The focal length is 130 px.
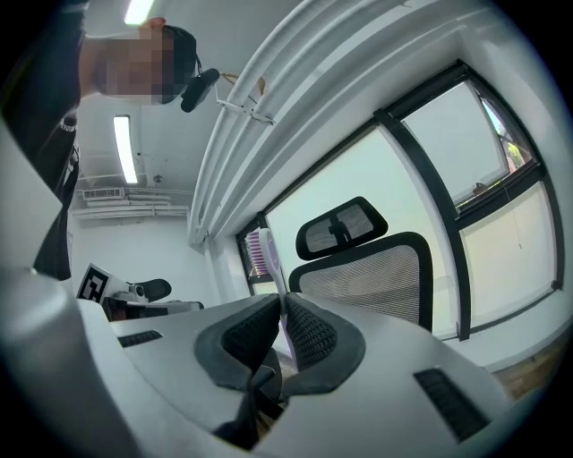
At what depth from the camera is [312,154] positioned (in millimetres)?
1049

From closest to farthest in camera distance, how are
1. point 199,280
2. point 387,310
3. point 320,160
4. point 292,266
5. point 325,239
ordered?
point 387,310 < point 325,239 < point 320,160 < point 292,266 < point 199,280

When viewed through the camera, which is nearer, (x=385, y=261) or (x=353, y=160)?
(x=385, y=261)

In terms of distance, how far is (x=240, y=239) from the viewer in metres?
2.469

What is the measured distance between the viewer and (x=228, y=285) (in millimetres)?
2343

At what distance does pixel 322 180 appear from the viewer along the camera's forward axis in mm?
1209

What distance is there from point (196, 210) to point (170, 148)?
138.8cm

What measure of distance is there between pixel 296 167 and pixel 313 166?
0.565ft

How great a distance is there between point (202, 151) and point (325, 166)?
7.559 feet

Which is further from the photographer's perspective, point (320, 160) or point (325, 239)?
point (320, 160)

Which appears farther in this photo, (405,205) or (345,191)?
(345,191)

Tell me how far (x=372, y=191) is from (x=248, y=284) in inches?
93.03

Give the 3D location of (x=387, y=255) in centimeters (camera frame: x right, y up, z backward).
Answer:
(33.2, -9.3, -37.4)

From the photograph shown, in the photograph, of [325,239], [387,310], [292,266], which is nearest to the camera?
[387,310]

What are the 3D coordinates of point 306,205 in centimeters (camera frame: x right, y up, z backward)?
(21.9, 22.2, -137.0)

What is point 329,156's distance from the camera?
1.083 m

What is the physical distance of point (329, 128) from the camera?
31.87 inches

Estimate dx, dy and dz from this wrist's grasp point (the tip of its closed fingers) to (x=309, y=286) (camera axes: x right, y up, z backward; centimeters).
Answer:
(11.0, -20.5, -43.9)

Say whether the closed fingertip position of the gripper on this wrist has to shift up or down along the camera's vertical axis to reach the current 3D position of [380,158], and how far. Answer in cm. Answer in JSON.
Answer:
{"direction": "up", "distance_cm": 56.3}

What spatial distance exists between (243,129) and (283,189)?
0.757m

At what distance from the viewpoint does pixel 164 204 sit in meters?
2.346

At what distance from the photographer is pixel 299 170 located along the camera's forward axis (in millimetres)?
1227

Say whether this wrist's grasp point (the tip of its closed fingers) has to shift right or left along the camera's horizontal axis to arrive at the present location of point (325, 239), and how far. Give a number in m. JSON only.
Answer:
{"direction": "right", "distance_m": 0.176}

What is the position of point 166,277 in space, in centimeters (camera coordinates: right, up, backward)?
(-236.4, -101.2, -206.3)

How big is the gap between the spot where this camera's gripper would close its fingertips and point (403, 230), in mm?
1054

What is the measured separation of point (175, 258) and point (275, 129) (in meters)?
3.015

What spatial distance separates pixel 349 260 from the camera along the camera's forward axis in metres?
0.467
